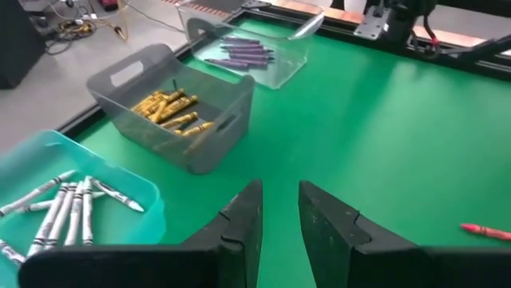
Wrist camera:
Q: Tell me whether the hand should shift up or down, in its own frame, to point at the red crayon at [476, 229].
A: down
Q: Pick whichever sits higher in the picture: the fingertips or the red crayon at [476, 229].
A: the fingertips
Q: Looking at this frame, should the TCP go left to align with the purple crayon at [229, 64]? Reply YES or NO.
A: YES
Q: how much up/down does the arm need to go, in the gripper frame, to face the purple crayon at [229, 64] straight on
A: 3.3 cm up
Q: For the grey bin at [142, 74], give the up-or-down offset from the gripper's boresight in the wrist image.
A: 2.2 cm up
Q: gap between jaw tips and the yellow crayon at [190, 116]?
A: 31.6 cm
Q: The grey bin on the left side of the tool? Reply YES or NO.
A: YES
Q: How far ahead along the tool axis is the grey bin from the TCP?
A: 32.7 cm
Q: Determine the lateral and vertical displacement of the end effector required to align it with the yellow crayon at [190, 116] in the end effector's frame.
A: 11.5 cm left, 3.7 cm down
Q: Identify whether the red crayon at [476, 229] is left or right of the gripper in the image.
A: right
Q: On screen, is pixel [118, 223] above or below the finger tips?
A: below
